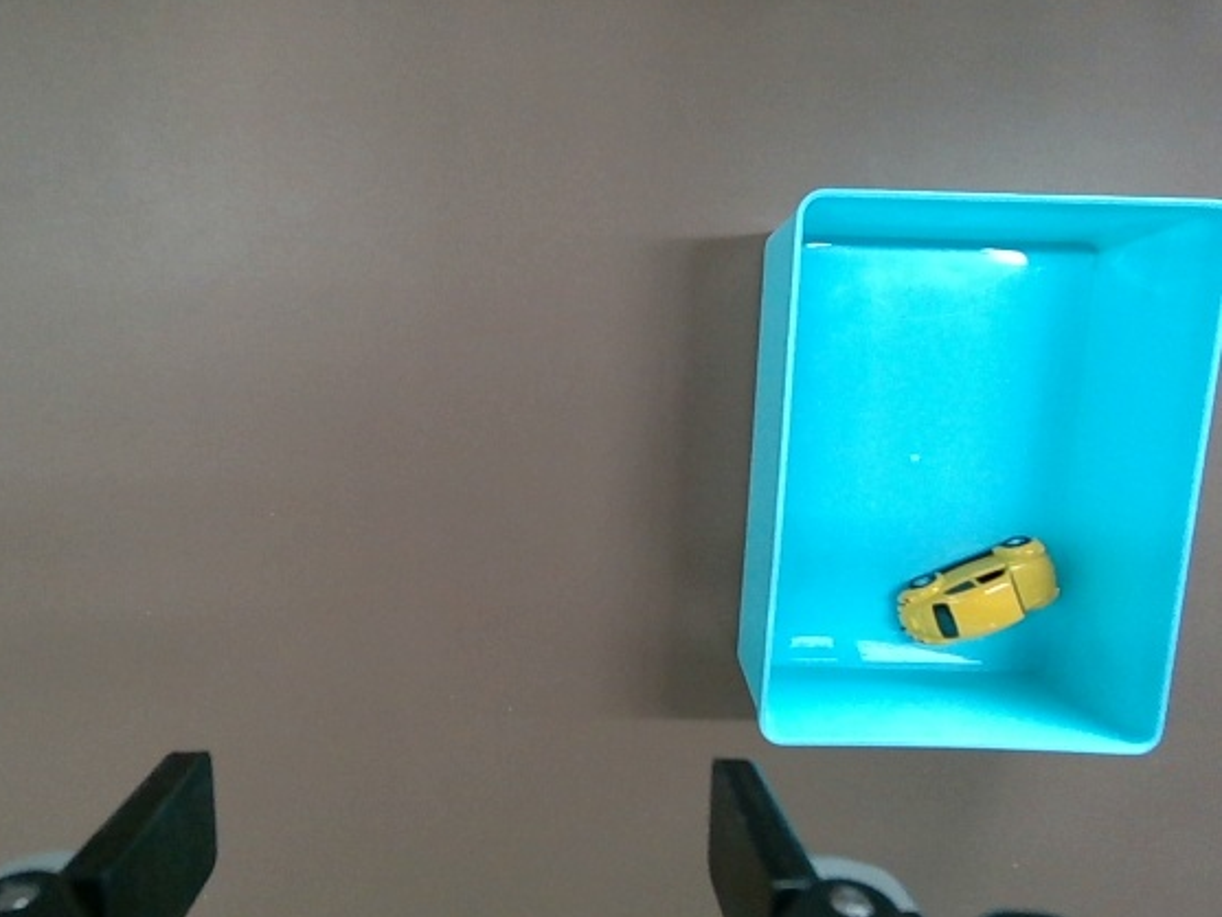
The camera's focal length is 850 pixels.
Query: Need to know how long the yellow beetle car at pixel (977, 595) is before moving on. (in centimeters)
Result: around 10.1 cm
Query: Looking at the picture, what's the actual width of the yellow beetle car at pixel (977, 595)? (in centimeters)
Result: around 4.9 cm
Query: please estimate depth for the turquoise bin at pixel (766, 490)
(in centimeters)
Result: around 51.0 cm
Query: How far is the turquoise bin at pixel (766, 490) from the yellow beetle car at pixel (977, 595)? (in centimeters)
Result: around 17.3 cm
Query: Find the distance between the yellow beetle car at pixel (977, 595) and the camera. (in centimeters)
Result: around 55.5 cm
